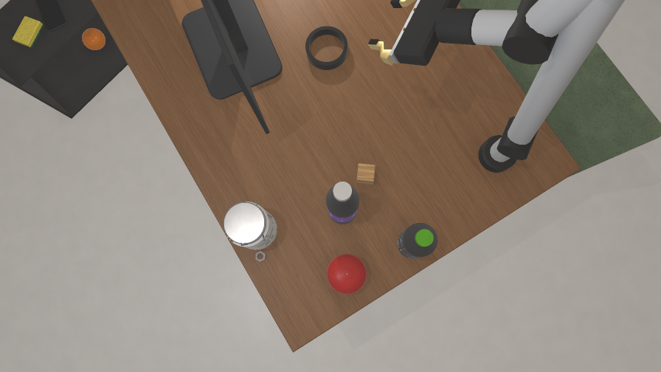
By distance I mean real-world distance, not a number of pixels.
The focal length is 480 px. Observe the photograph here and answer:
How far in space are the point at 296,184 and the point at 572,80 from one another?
1.892 feet

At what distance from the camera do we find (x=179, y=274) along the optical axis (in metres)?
1.75

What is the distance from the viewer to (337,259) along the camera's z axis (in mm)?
916

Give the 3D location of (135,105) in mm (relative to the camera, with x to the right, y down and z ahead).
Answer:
(-766, -314, 1875)

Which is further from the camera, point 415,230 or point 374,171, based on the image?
point 374,171

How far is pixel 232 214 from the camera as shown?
33.74 inches

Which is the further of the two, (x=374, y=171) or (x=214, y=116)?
(x=214, y=116)

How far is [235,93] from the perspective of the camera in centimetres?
103.8

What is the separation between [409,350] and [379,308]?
17.3cm

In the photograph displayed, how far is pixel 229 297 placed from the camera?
173.0 cm

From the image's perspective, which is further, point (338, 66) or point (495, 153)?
point (338, 66)

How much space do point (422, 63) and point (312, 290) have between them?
518mm

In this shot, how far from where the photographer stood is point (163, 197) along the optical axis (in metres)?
1.80

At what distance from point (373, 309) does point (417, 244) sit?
93.1 cm

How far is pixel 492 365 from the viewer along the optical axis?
1663 mm

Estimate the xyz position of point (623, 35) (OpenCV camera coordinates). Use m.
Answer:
(1.151, -0.592, 1.874)

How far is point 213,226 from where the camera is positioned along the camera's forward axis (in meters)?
1.78

